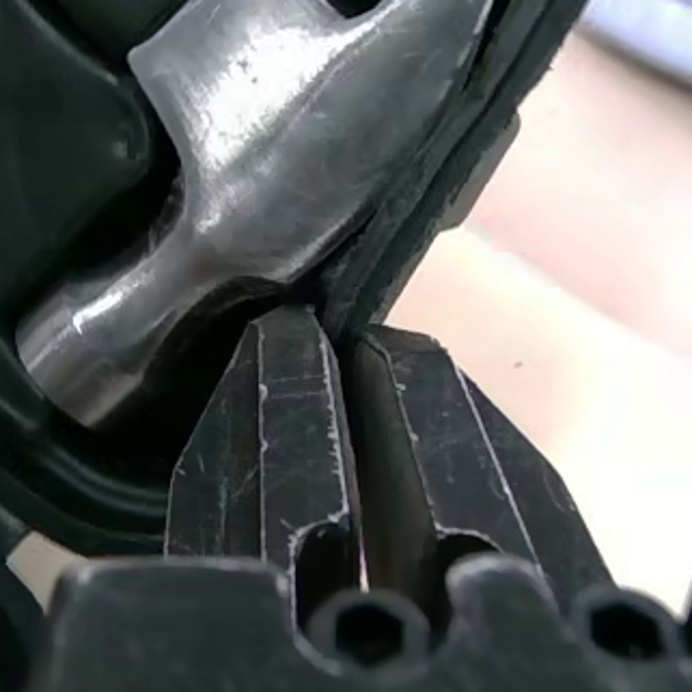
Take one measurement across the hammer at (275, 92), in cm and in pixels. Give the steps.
True size ≈ 3.4 cm
Endpoints: (185, 5), (380, 193)
Apparent size = √((380 - 185)² + (193 - 5)²) = 271 px
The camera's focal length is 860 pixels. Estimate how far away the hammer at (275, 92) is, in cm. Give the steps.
Depth = focal length · true size / apparent size = 860 · 3.4 / 271 = 10.8 cm
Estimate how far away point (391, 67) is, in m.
0.101
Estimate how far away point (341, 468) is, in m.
0.072
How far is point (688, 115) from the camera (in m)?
0.344
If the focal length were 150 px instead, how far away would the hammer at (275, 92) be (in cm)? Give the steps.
Depth = focal length · true size / apparent size = 150 · 3.4 / 271 = 1.9 cm
